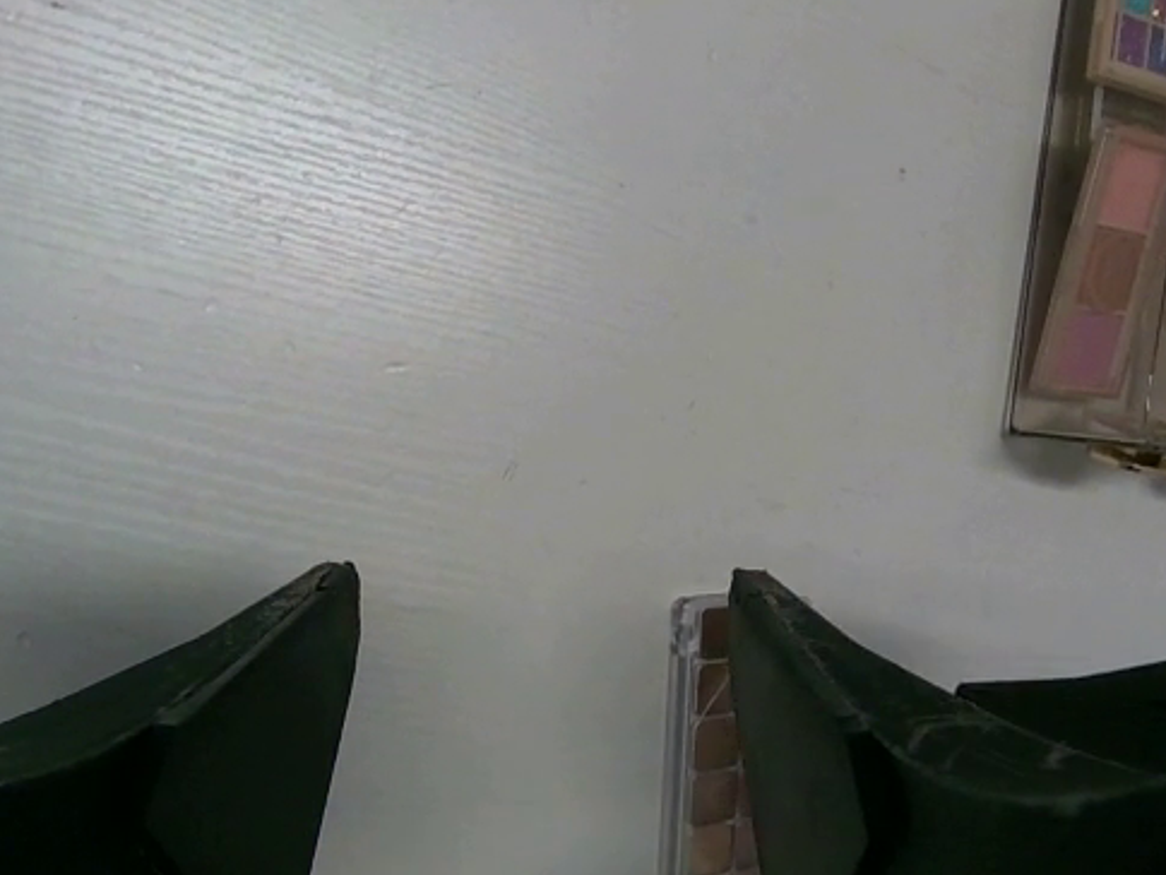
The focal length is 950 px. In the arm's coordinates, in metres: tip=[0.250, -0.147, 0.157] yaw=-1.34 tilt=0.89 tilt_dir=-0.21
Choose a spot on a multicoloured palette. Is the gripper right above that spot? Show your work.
Multicoloured palette: at (1159, 13)
Spot straight below the gripper: (330, 492)
Offset right in the image ~ 0.319 m
Offset up in the image ~ 0.177 m
Image right, in the arm's axes = (cos(yaw), sin(yaw)) = (cos(-1.34), sin(-1.34)) = (0.229, -0.973)
Image up, in the arm's axes = (-sin(yaw), cos(yaw)) = (0.973, 0.229)
Move = offset right * image right + offset up * image up = 0.319 * (0.229, -0.973) + 0.177 * (0.973, 0.229) = (0.245, -0.270) m
Goal = tip + move = (0.250, -0.147) + (0.245, -0.270) = (0.495, -0.417) m
Distance to move = sqrt(0.245**2 + (-0.270)**2) = 0.365 m
Lined up (within 0.02 m)? 0.365 >= 0.02, so no
